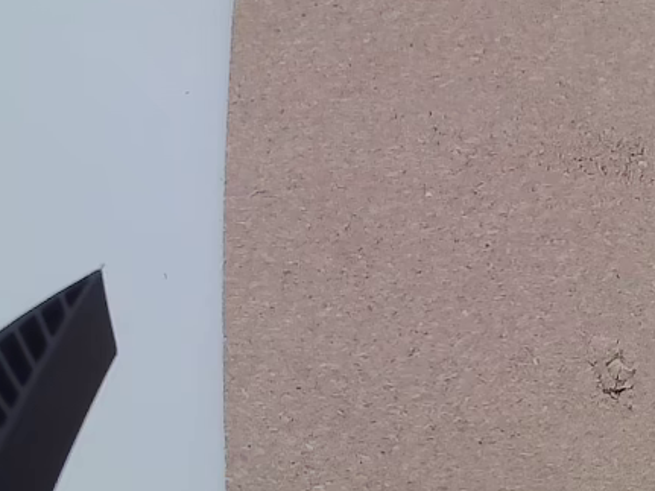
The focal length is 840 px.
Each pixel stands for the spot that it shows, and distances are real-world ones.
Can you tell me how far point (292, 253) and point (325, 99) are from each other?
52mm

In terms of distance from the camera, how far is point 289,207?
26.8cm

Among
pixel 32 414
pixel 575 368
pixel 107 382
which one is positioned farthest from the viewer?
pixel 107 382

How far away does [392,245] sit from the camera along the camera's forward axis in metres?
0.261

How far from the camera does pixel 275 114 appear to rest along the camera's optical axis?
27.6 centimetres

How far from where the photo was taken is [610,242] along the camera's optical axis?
0.826 ft

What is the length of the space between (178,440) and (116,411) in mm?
24

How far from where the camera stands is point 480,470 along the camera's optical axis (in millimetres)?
242

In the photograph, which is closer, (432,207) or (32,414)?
(32,414)

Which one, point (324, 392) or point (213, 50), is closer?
point (324, 392)

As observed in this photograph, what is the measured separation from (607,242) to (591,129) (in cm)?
3.8

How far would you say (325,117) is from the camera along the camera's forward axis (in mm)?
273

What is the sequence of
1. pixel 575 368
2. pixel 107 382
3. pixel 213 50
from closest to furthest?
pixel 575 368, pixel 107 382, pixel 213 50

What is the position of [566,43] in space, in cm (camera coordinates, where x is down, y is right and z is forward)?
(-6.8, 8.0, 26.9)

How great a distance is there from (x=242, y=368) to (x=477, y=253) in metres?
0.082

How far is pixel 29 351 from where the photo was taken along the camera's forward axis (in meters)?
0.109

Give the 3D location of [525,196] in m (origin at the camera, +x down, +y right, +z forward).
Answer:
(-0.015, 0.062, 0.259)

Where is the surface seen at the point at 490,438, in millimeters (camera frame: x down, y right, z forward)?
(58, 48, 244)

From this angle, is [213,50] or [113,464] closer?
[113,464]

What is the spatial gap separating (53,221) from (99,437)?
0.251ft

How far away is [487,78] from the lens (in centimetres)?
27.0

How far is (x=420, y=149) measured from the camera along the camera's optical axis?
267 mm

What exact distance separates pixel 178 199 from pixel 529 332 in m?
0.121
